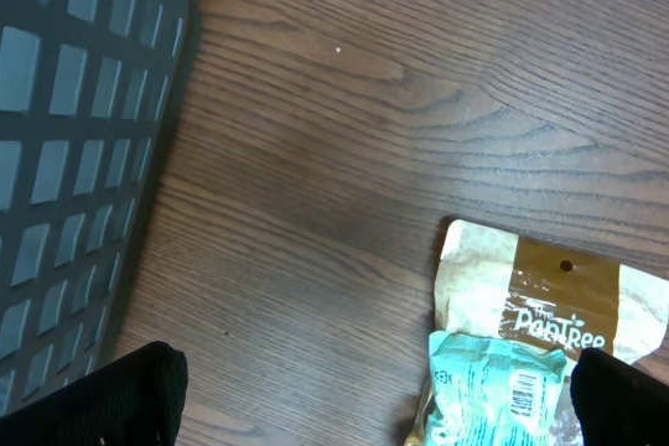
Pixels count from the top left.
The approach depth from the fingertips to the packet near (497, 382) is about 10 cm.
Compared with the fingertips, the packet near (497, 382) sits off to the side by 7 cm to the right.
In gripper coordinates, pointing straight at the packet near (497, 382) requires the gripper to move down.
